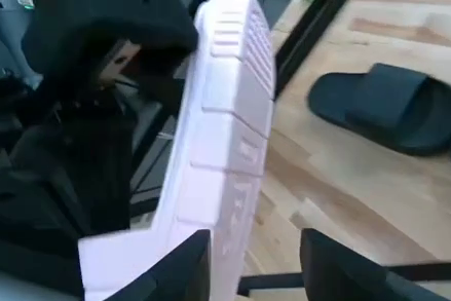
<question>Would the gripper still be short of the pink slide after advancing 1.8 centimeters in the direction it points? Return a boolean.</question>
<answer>True</answer>
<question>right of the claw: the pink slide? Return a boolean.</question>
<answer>False</answer>
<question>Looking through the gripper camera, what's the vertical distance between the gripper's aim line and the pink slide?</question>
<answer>Up: 0.3 centimeters.</answer>
